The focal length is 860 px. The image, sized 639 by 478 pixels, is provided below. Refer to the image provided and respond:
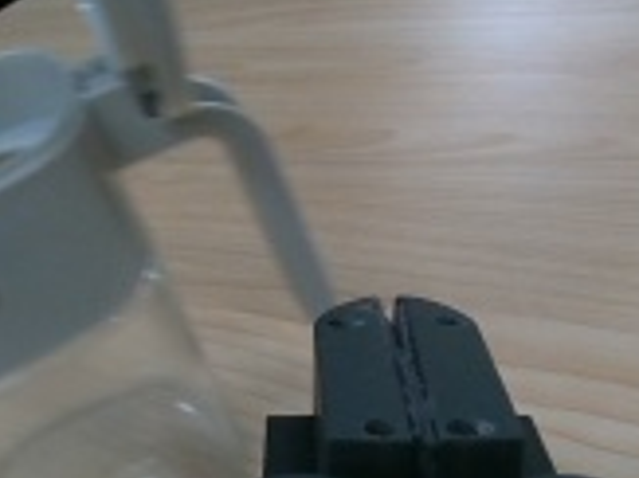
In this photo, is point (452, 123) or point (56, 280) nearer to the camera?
point (56, 280)

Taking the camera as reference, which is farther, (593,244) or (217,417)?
(593,244)

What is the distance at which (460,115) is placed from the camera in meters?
0.342

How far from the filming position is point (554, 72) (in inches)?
13.81

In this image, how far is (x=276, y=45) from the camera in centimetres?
45.7

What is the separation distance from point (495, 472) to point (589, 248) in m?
0.187

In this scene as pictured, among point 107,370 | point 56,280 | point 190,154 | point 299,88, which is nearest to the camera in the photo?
point 56,280

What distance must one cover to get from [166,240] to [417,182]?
0.096 m

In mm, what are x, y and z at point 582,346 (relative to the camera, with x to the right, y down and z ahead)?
(69, 28, 221)

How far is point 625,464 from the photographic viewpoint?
0.187 metres

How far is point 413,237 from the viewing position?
0.282 meters

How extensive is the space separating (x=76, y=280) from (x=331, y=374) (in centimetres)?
8.4

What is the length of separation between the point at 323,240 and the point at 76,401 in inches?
5.13

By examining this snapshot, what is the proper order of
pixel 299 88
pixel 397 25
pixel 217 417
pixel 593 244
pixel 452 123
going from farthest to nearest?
1. pixel 397 25
2. pixel 299 88
3. pixel 452 123
4. pixel 593 244
5. pixel 217 417

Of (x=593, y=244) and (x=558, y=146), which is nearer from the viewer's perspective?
(x=593, y=244)

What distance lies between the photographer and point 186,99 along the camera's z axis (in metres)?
0.165

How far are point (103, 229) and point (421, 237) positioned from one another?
13.9cm

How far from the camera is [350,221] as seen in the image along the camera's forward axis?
299 mm

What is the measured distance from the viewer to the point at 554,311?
0.770ft

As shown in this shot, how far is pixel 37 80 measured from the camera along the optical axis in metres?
0.194

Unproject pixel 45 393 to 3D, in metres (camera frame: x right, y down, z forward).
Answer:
(-0.057, 0.032, 0.174)

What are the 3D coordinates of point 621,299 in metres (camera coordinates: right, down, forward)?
(0.082, 0.017, 0.232)

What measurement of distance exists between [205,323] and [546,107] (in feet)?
0.507
